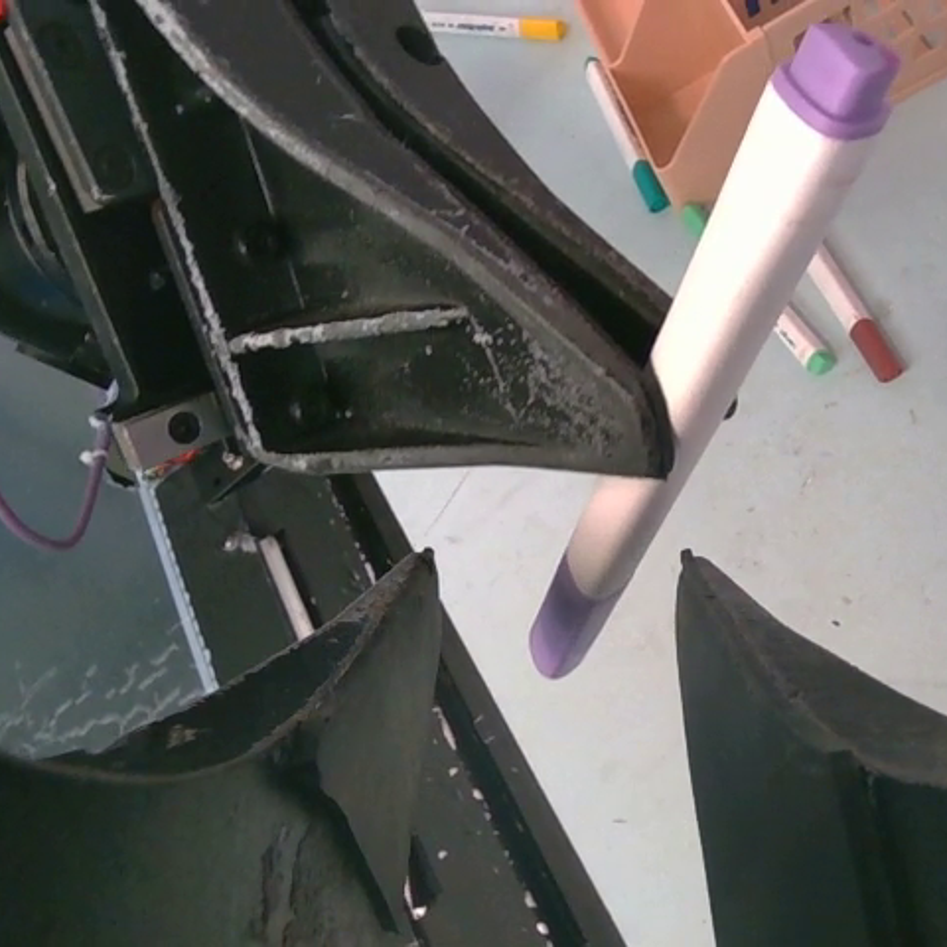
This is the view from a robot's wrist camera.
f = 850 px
The green marker at [817, 356] is where the white marker at [821, 109] needs to go. Does it have to move closer to the camera or farther from the camera?
A. farther B. closer
A
Does a leftward translation of the gripper move it toward the white marker at [821, 109]?
A. Yes B. No
B
Can you say whether the green marker at [817, 356] must move left to come in line with the gripper, which is not moving?
A. No B. Yes
B
